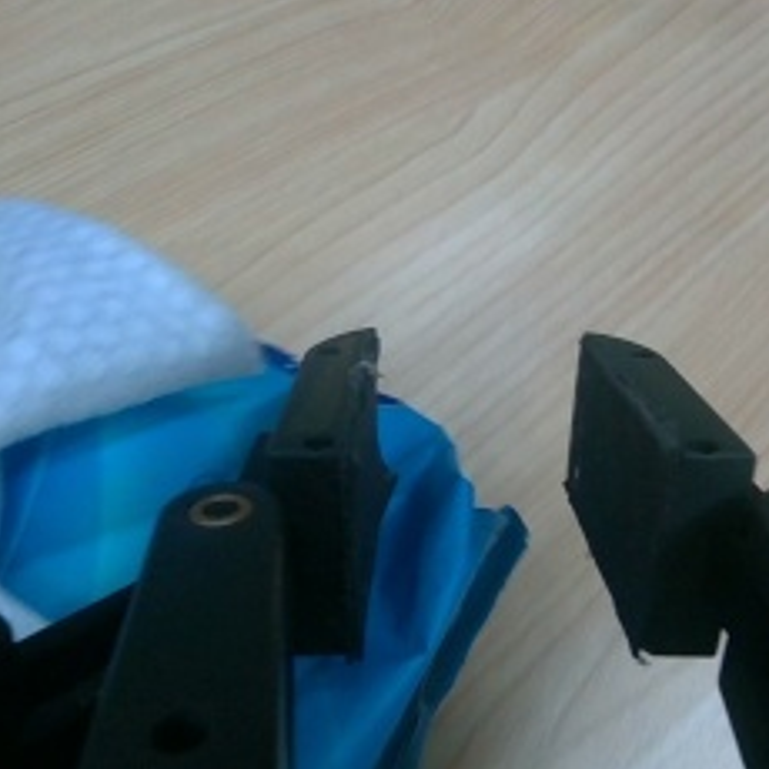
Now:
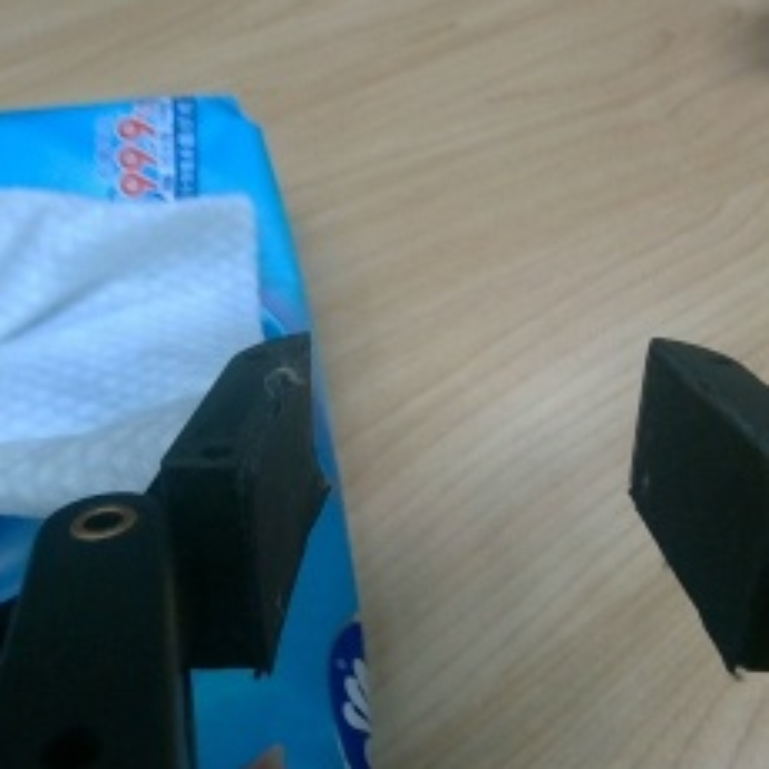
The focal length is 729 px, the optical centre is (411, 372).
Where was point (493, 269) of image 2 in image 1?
[178, 222]
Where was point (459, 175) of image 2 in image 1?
[149, 97]
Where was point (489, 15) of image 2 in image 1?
out of view
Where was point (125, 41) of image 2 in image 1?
out of view
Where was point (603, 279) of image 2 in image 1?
[315, 224]
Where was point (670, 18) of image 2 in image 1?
out of view
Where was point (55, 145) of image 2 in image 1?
out of view
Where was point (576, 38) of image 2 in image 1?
out of view
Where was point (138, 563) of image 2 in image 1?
on the gripper
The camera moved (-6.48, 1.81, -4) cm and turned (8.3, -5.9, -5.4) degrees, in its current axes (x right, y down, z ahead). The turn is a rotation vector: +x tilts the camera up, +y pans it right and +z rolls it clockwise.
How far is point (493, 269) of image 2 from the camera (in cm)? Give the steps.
Match in image 1: (178, 222)
Lens distortion: small
With the camera's turn undone = (178, 222) rotated by (-8.3, 5.9, 5.4) degrees = (272, 315)
Disparity in x = 272 − 493 = -221 px
Pixels from centre = 272 − 411 = -139 px
Depth = (focal length × move right − pixels from centre × move ahead) / disparity = (729 × (-6.48) − (-139) × (-4)) / (-221) = (-4723.92 − 556) / (-221) = -5279.92 / (-221) = 23.9 cm
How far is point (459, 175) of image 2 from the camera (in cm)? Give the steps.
Match in image 1: (149, 97)
Lens distortion: small
With the camera's turn undone = (149, 97) rotated by (-8.3, 5.9, 5.4) degrees = (260, 200)
Disparity in x = 260 − 459 = -199 px
Pixels from centre = 260 − 411 = -151 px
Depth = (focal length × move right − pixels from centre × move ahead) / disparity = (729 × (-6.48) − (-151) × (-4)) / (-199) = (-4723.92 − 604) / (-199) = -5327.92 / (-199) = 26.8 cm
